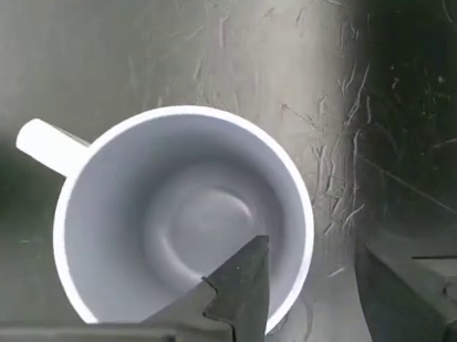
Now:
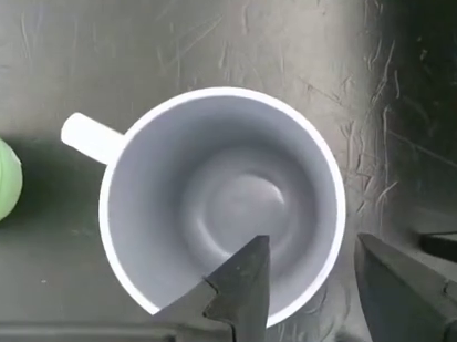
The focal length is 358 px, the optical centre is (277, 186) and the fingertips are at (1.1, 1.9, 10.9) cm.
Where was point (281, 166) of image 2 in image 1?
[250, 184]
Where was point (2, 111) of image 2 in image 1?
out of view
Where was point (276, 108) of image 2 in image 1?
[248, 130]
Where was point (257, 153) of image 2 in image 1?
[226, 170]
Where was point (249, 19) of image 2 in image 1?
[227, 33]
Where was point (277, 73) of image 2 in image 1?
[251, 90]
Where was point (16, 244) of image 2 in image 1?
out of view
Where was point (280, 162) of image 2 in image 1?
[249, 180]
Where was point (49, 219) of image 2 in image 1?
out of view
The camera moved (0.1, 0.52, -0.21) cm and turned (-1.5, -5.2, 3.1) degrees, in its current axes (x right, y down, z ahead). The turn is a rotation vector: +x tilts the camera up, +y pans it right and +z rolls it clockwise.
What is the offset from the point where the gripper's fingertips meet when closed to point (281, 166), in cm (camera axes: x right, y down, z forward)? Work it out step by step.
Match in image 1: (250, 184)
Lens distortion: small
With the camera's turn undone = (250, 184) rotated by (1.5, 5.2, -3.1) degrees = (282, 175)
Parallax in y = 175 - 166 = 9 px, too small to triangulate
Depth by eye ≈ 20.0 cm
Right of the camera = (x - centre x) * depth / focal length = (281 - 277) * 20.0 / 358 = 0.2 cm
Down from the camera = (y - centre y) * depth / focal length = (166 - 186) * 20.0 / 358 = -1.1 cm
From the fingertips = (right, down, depth) - fingertips = (0.2, -1.1, 20.0) - (1.1, 1.9, 10.9) = (-0.9, -3.0, 9.1) cm
Would closing now pinch that exact spot? no
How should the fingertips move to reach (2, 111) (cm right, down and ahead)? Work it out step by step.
Match in image 1: out of view, so can't triangulate
Depth by eye ≈ 22.6 cm
Right of the camera ≈ -17.6 cm
Down from the camera ≈ -4.8 cm
From the fingertips = (right, down, depth) - fingertips = (-17.6, -4.8, 22.6) - (1.1, 1.9, 10.9) = (-18.7, -6.7, 11.7) cm
Would closing now pinch that exact spot? no
